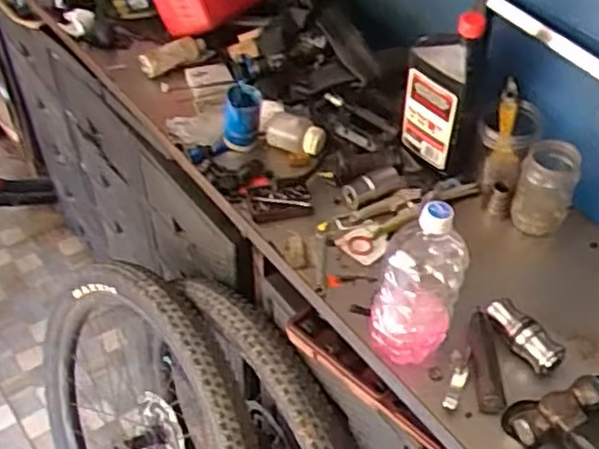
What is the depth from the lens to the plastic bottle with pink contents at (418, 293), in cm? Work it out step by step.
Edge pixels: (443, 201), (396, 364)
Actual size across the view ≈ 18.9 cm
Apparent size = √((443 − 396)² + (364 − 201)²) = 170 px
Focal length ≈ 700 px
Depth = focal length × actual size ÷ apparent size = 700 × 18.9 ÷ 170 = 77.8 cm
